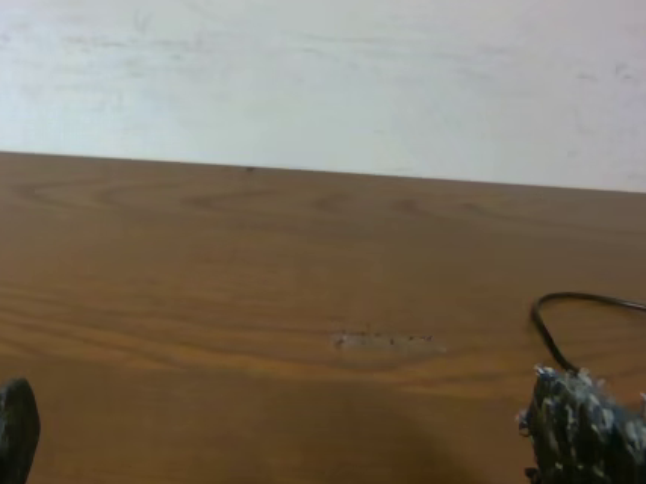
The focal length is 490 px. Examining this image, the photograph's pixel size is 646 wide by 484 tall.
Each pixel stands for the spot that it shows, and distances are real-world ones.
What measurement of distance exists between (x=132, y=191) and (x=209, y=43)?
0.182 meters

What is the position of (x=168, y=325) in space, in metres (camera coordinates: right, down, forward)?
(-0.113, 0.061, 0.348)

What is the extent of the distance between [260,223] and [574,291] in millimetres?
283

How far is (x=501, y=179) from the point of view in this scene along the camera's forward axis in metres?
0.610

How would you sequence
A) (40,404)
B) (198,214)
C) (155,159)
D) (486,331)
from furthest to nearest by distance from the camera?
(155,159) → (198,214) → (486,331) → (40,404)

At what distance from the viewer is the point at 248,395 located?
30.1 cm

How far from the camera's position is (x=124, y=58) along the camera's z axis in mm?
534

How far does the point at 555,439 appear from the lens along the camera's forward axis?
9.0 centimetres

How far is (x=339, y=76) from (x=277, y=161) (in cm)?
12.1

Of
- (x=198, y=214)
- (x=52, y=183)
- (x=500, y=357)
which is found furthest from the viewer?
(x=52, y=183)

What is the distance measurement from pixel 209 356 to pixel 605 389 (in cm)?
26.1

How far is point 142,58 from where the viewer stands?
53.4 centimetres

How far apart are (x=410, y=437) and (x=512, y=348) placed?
118 millimetres

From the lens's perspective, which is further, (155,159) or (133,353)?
(155,159)

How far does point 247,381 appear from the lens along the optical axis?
0.311 metres

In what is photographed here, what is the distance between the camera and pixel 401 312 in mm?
386

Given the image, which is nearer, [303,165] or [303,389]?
[303,389]

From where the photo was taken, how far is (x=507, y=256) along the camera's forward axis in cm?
47.2

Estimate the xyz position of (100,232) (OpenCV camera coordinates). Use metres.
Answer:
(-0.211, -0.009, 0.448)

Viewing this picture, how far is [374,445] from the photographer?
28.0cm

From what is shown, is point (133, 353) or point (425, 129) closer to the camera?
point (133, 353)

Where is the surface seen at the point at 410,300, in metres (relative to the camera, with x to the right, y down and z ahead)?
(0.069, 0.047, 0.401)

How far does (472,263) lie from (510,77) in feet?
0.752
